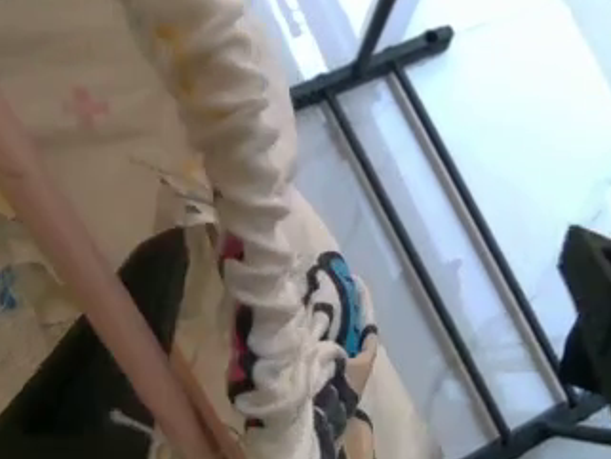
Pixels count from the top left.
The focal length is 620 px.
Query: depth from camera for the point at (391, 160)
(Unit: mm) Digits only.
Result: 1116
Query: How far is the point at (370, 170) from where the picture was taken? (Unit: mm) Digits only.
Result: 1102
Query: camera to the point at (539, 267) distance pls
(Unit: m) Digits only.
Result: 1.099
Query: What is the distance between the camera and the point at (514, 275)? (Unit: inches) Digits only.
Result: 43.0
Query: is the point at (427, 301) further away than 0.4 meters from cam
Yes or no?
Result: yes
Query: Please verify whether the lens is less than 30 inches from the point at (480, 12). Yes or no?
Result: no
